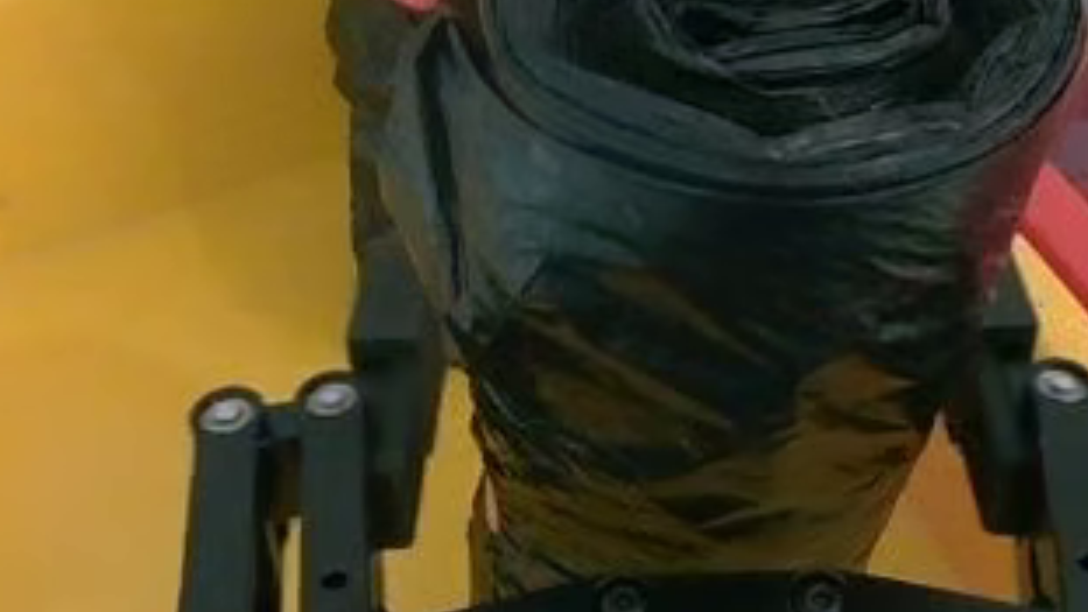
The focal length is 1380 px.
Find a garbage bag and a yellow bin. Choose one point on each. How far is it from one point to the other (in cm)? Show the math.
Garbage bag: pixel (704, 194), depth ≈ 10.6 cm
Yellow bin: pixel (29, 176), depth ≈ 26.7 cm
Gap in the image plane ≈ 12.4 cm
Depth gap = 26.7 − 10.6 = 16.1 cm
Distance = √(gap in the image plane² + depth gap²) = √(12.4² + 16.1²) = 20.3 cm
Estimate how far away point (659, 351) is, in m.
0.119
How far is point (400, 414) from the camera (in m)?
0.147
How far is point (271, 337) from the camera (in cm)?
27.1
